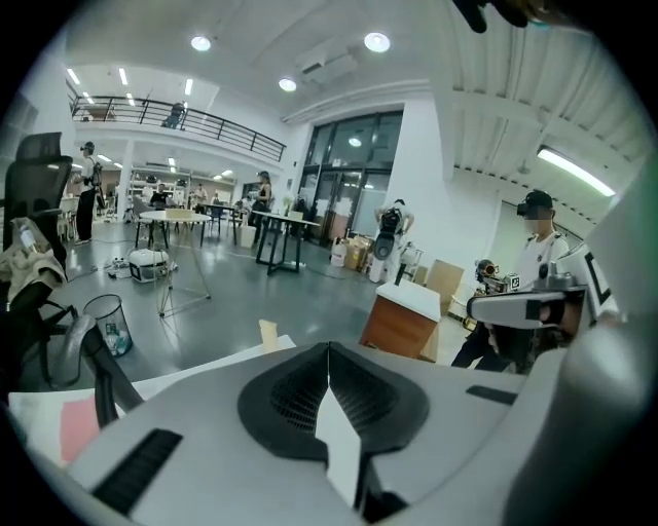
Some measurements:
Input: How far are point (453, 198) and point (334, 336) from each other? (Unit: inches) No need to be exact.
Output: 133 in
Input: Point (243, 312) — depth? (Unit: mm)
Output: 1119 mm
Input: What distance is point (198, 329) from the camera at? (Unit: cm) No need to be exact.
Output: 80 cm
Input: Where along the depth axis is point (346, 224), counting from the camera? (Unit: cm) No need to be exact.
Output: 444 cm
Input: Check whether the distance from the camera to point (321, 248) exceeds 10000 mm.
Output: no
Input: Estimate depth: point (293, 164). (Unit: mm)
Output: 5341 mm
